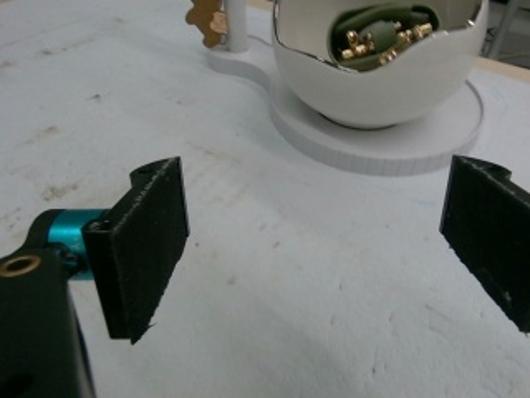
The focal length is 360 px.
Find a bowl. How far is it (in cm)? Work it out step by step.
Location: (375, 97)
Endpoints: (277, 64), (472, 64)
Size in the image = 472 - 277 = 195 px
Real size ≈ 11.7 cm
Distance = focal length × real size / size in the image = 360 × 11.7 / 195 = 21.6 cm
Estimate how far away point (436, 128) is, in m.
0.26
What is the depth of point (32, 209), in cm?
21.9
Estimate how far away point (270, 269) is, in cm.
19.0
